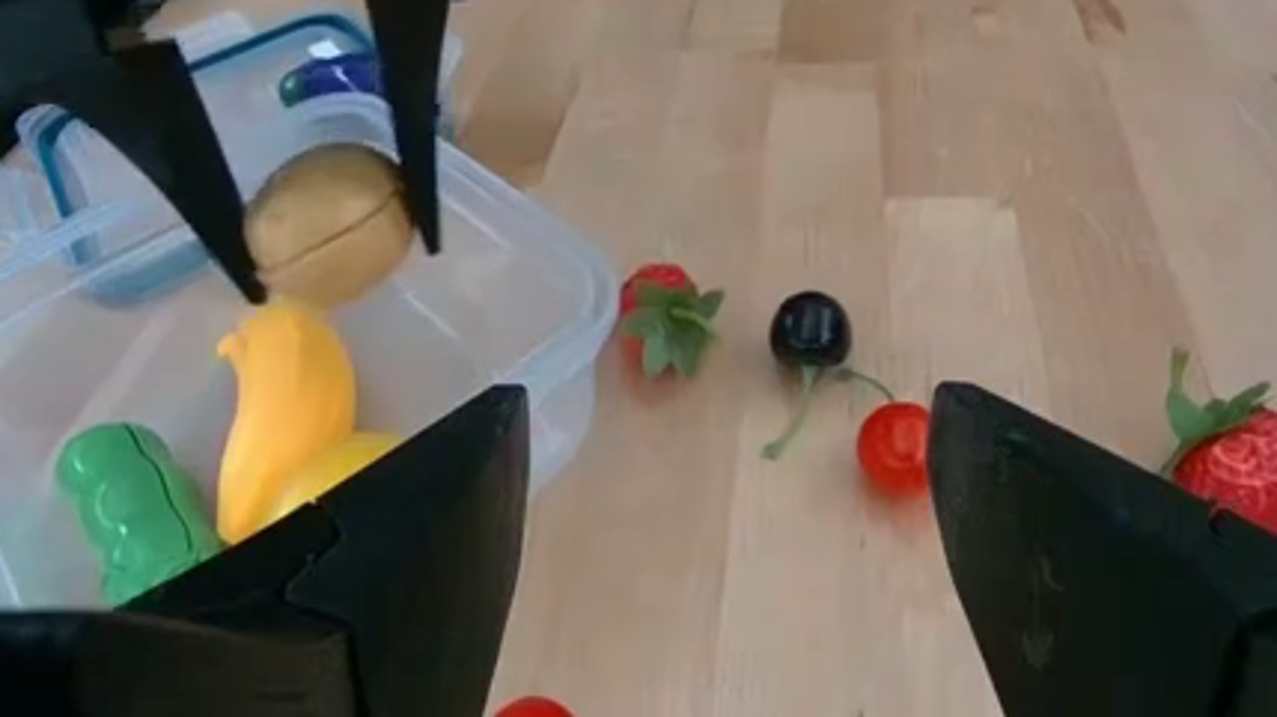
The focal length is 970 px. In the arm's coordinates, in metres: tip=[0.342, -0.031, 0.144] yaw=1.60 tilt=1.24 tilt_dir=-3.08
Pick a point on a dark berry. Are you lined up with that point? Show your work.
Dark berry: at (808, 331)
Where the gripper would land if it went straight down: below the picture
Gap right in the picture: about 0.028 m
Gap up in the picture: about 0.148 m
Picture right, in the arm's axes = (cos(yaw), sin(yaw)) = (cos(1.60), sin(1.60)) = (-0.029, 1.000)
Picture up, in the arm's axes = (-sin(yaw), cos(yaw)) = (-1.000, -0.029)
Move = gap right * picture right + gap up * picture up = 0.028 * (-0.029, 1.000) + 0.148 * (-1.000, -0.029) = (-0.149, 0.024) m
New position = tip + move = (0.342, -0.031) + (-0.149, 0.024) = (0.193, -0.007) m
Distance to move = sqrt((-0.149)^2 + 0.024^2) = 0.151 m
Lined up (within 0.02 m)? 0.151 >= 0.02, so no
